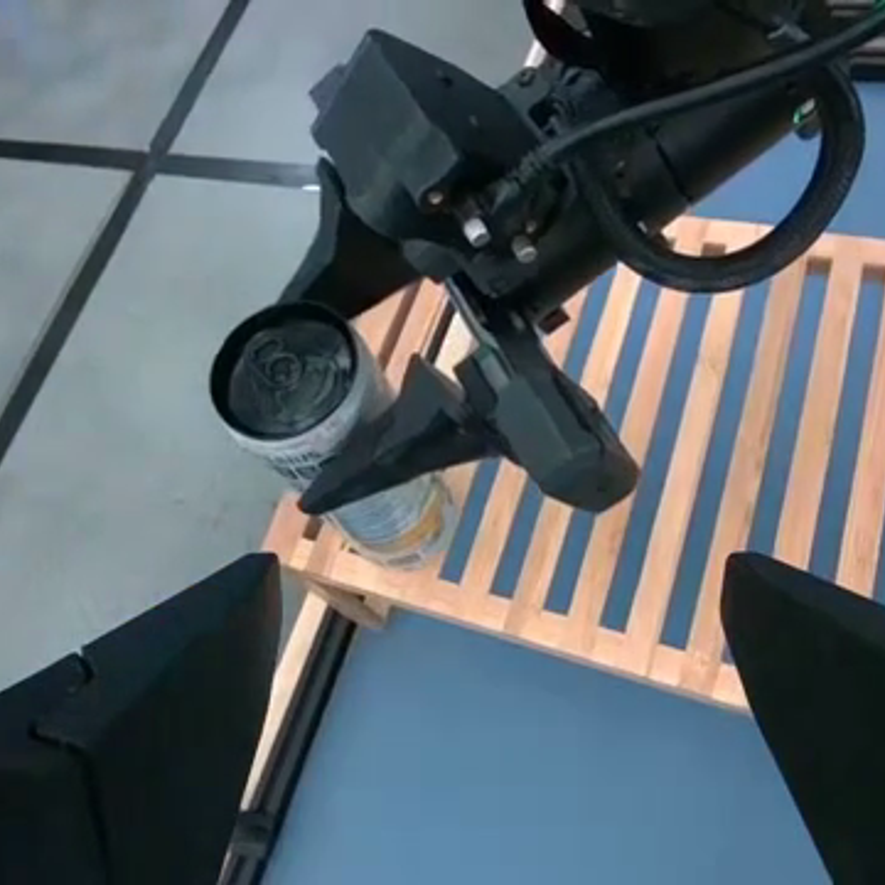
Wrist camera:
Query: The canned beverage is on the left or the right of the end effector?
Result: Left
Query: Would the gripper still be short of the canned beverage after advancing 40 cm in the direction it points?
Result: No
